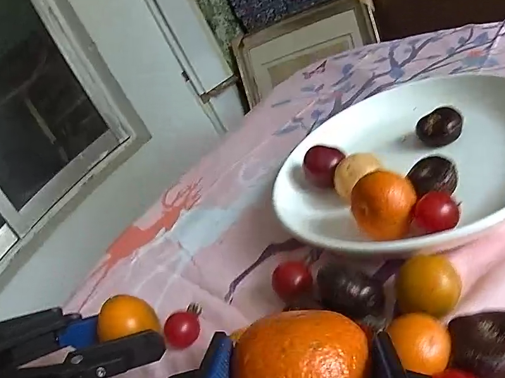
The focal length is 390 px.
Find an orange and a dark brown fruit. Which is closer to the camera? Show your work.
Orange: at (302, 365), depth: about 10.2 cm
Dark brown fruit: at (492, 344), depth: about 16.3 cm
Comparison: 10.2 < 16.3
Closer to the camera: orange
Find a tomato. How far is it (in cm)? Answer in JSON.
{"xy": [435, 210], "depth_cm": 23.4}
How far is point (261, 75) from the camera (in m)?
1.53
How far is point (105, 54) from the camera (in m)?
1.19
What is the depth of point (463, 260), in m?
0.23
